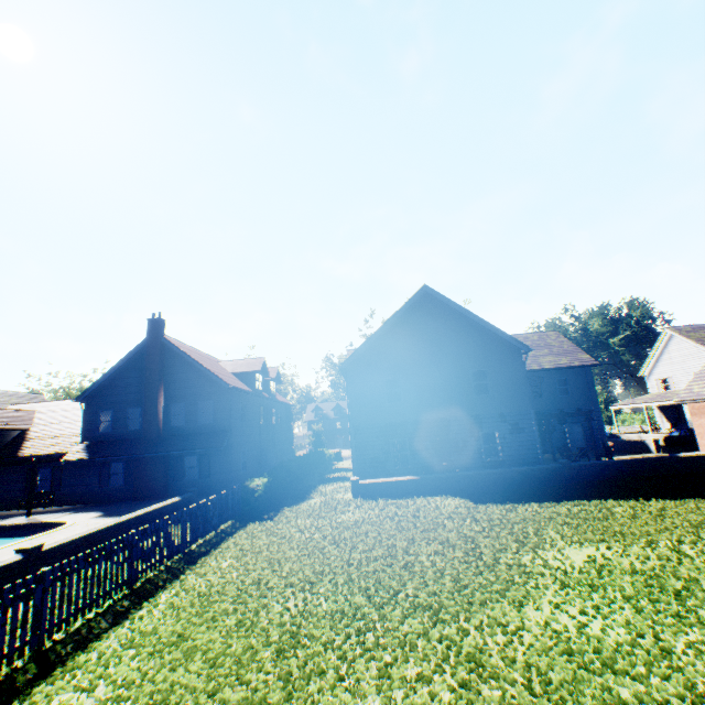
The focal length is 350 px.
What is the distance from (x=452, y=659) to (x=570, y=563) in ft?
13.9

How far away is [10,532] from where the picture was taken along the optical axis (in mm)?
18156

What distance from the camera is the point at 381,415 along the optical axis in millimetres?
20047

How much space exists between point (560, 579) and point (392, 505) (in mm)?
8492

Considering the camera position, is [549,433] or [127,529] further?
[549,433]

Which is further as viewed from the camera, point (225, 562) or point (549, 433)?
point (549, 433)

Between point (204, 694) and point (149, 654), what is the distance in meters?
1.63

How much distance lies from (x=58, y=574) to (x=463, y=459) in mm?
17290

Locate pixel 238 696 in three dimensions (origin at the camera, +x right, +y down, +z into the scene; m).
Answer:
(-1.51, 4.55, 4.66)

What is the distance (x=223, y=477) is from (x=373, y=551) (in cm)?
1656

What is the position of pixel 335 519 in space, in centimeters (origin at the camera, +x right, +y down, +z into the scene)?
(-65, 639, 1349)

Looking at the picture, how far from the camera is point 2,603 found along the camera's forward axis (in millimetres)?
5695

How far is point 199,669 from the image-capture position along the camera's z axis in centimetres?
520

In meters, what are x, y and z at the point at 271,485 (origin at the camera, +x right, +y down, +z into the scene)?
(-4.22, 6.93, 18.39)

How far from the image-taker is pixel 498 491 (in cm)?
1573

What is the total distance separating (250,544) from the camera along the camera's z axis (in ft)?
36.9

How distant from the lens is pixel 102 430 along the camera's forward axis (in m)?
25.7

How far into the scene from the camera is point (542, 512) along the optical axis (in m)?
12.0

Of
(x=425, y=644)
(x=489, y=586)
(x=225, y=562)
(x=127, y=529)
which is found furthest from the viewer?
(x=127, y=529)

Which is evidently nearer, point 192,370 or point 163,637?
point 163,637

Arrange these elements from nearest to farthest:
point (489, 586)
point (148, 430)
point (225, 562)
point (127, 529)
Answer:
point (489, 586) → point (225, 562) → point (127, 529) → point (148, 430)

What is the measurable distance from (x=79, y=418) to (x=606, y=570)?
108 ft

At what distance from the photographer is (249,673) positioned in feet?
16.6
